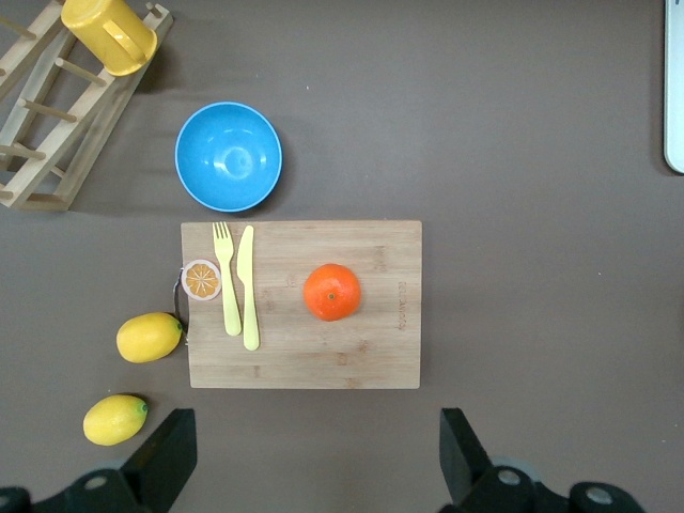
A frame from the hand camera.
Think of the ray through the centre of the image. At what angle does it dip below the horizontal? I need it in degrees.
About 84 deg
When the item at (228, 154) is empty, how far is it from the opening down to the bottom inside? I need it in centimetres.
About 4 cm
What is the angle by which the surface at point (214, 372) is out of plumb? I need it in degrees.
About 88 deg
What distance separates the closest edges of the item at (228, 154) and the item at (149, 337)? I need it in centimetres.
About 16 cm
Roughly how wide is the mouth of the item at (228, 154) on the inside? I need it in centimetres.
About 12 cm
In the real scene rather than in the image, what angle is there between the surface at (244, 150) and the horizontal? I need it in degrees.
About 9 deg
